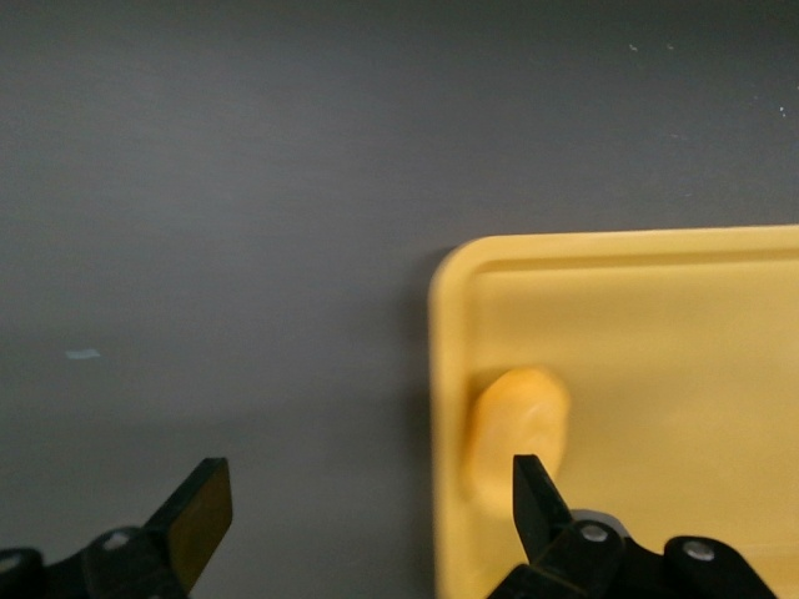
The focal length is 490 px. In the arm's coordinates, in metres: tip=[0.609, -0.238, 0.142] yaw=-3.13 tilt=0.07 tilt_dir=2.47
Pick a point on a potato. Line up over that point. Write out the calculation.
Potato: at (518, 426)
Going straight down, the gripper lands at: (375, 369)
Gap right in the picture ≈ 0.081 m
Gap up in the picture ≈ -0.022 m
Picture right, in the arm's axes = (cos(yaw), sin(yaw)) = (cos(-3.13), sin(-3.13)) = (-1.000, -0.012)
Picture up, in the arm's axes = (-sin(yaw), cos(yaw)) = (0.012, -1.000)
Move = gap right · picture right + gap up · picture up = 0.081 · (-1.000, -0.012) + (-0.022) · (0.012, -1.000) = (-0.081, 0.021) m
New position = tip + move = (0.609, -0.238) + (-0.081, 0.021) = (0.528, -0.217) m
Length of the move = √((-0.081)² + 0.021²) = 0.084 m
Lined up to begin with (within 0.02 m)? 0.084 ≥ 0.02, so no
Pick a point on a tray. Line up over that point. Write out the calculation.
Tray: at (674, 362)
Going straight down, the gripper lands at: (375, 369)
Gap right in the picture ≈ 0.199 m
Gap up in the picture ≈ 0.001 m
Picture right, in the arm's axes = (cos(yaw), sin(yaw)) = (cos(-3.13), sin(-3.13)) = (-1.000, -0.012)
Picture up, in the arm's axes = (-sin(yaw), cos(yaw)) = (0.012, -1.000)
Move = gap right · picture right + gap up · picture up = 0.199 · (-1.000, -0.012) + 0.001 · (0.012, -1.000) = (-0.199, -0.003) m
New position = tip + move = (0.609, -0.238) + (-0.199, -0.003) = (0.410, -0.241) m
Length of the move = √((-0.199)² + (-0.003)²) = 0.199 m
Lined up to begin with (within 0.02 m)? 0.199 ≥ 0.02, so no
